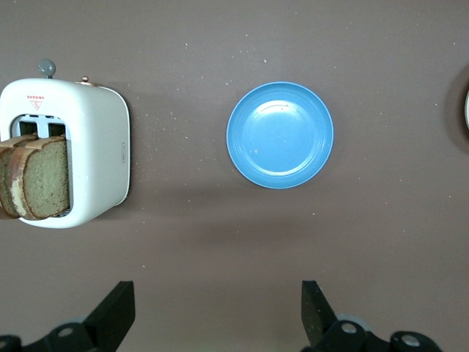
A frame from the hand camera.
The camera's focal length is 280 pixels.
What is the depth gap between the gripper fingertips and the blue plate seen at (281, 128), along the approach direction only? 392mm
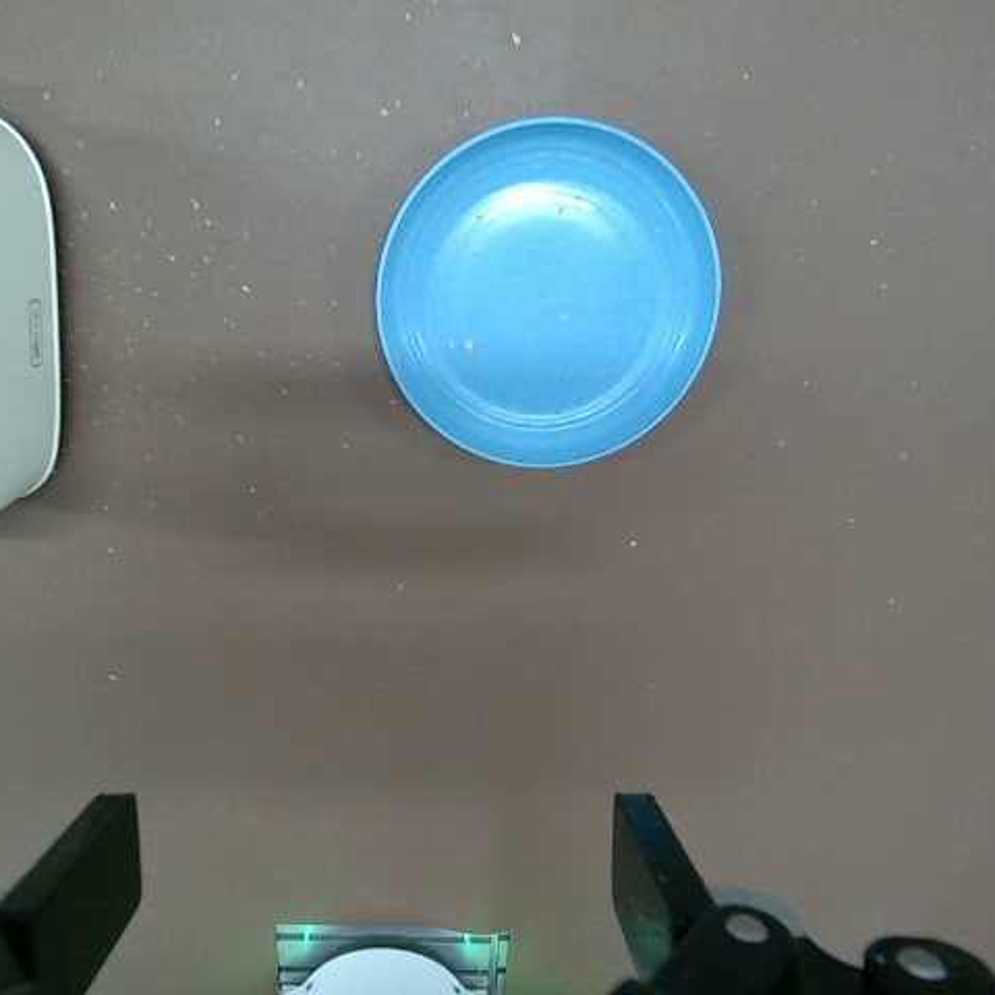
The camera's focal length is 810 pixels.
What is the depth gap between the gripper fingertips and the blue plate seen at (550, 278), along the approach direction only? 328mm
